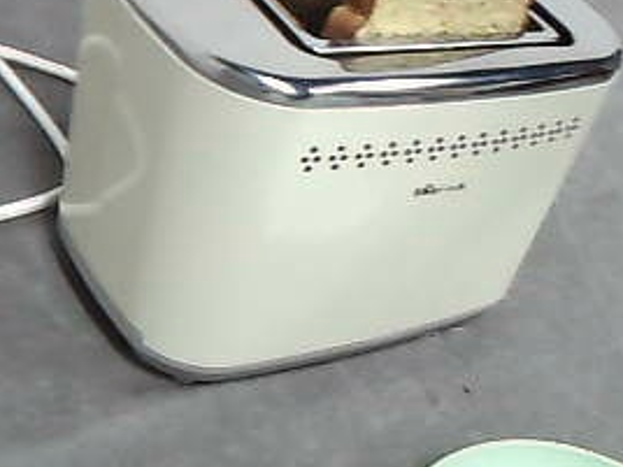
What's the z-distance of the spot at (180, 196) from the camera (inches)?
It's about 17.9 in away.

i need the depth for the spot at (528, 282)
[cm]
Approximately 67.7 cm.

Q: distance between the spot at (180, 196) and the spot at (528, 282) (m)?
My estimate is 0.299 m.

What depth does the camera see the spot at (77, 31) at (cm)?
Looks like 77.2 cm.

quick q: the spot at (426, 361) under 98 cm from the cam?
Yep.

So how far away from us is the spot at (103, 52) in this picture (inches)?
Estimated at 18.9 in.

